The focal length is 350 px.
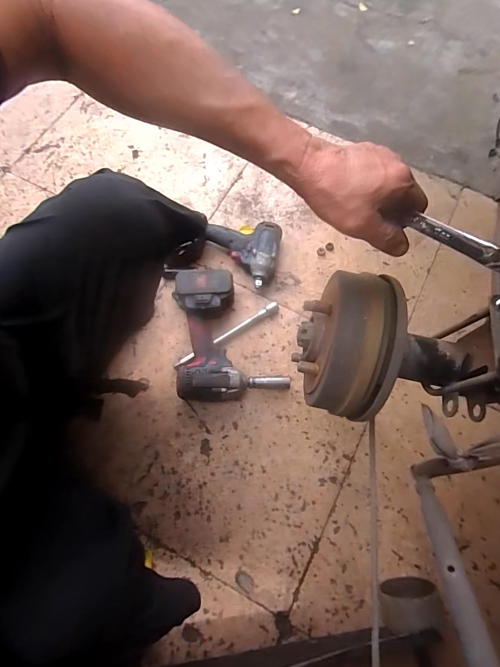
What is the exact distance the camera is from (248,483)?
625 millimetres

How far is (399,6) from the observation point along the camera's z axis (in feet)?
3.817

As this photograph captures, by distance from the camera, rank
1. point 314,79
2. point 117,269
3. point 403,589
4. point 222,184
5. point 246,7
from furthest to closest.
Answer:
point 246,7, point 314,79, point 222,184, point 403,589, point 117,269

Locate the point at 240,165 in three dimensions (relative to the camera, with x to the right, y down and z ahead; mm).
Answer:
(-24, -408, 853)

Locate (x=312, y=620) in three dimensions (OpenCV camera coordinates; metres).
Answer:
(0.100, 0.458, 0.560)

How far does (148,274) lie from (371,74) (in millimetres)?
1026

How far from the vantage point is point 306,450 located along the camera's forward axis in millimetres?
645

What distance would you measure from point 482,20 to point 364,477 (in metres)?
1.458

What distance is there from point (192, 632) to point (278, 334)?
20.48 inches

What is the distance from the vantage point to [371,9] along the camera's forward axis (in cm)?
113.7

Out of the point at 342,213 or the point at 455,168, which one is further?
the point at 455,168

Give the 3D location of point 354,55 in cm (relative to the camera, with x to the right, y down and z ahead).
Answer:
(31.1, -82.5, 104.3)

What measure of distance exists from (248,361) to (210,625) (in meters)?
0.434

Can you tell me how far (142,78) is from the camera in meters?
0.246

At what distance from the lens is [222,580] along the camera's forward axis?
0.575 metres

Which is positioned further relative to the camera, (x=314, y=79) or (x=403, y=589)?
(x=314, y=79)

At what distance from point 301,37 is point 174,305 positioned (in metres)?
0.949

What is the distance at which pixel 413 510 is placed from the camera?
0.616 metres

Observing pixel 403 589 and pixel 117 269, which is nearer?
pixel 117 269

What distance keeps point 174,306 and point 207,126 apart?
19.39 inches

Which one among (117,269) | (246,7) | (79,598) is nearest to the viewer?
(79,598)

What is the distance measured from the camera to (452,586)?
36.7 cm

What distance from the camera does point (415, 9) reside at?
1.155 metres
